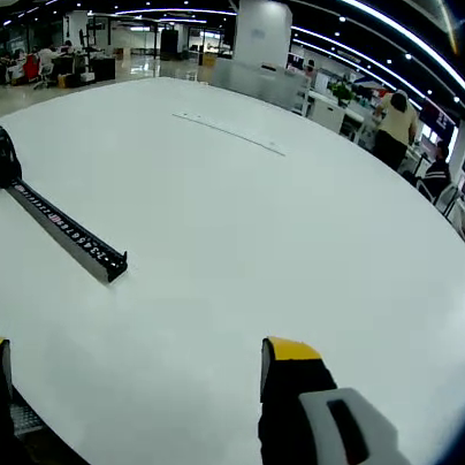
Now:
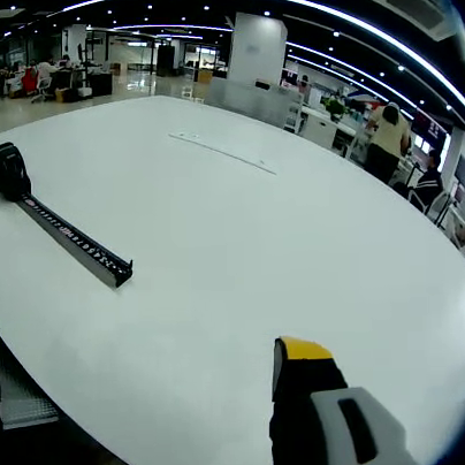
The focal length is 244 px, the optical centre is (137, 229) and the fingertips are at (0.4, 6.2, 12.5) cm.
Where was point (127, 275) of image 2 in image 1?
[120, 269]
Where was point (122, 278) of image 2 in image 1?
[115, 271]
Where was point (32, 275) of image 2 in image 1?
[18, 269]
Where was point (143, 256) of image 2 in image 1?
[139, 245]
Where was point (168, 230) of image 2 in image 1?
[168, 217]
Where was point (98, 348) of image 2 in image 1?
[88, 347]
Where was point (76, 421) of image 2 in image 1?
[53, 430]
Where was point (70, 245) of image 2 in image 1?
[60, 235]
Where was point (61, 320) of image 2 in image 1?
[47, 319]
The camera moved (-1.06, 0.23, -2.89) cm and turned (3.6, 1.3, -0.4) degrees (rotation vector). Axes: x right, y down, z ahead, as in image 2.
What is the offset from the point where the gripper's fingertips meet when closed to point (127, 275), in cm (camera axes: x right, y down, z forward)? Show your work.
Match in image 1: (120, 269)
Lens distortion: small
Corrected for the turn = (120, 269) rotated by (-3.6, -1.3, 0.4) degrees = (114, 285)
Disparity in x = 114 − 127 = -13 px
Pixels from centre = 114 − 137 = -23 px
Depth = (focal length × move right − pixels from centre × move ahead) / disparity = (244 × (-1.06) − (-23) × (-2.89)) / (-13) = (-258.64 − 66.47) / (-13) = -325.11 / (-13) = 25.0 cm
Right of the camera ≈ -1.1 cm
Down from the camera ≈ 4.9 cm
Offset = (right, down, depth) − fingertips = (-1.1, 4.9, 25.0) − (0.4, 6.2, 12.5) = (-1.5, -1.3, 12.5) cm
Would the fingertips close on that exact spot? no
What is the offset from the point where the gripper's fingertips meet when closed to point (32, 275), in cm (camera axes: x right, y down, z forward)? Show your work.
Match in image 1: (18, 269)
Lens distortion: too large to triangulate
Estimated depth ≈ 25.2 cm
Right of the camera ≈ -11.8 cm
Down from the camera ≈ 5.2 cm
Offset = (right, down, depth) − fingertips = (-11.8, 5.2, 25.2) − (0.4, 6.2, 12.5) = (-12.2, -1.0, 12.7) cm
Would the fingertips close on that exact spot? no
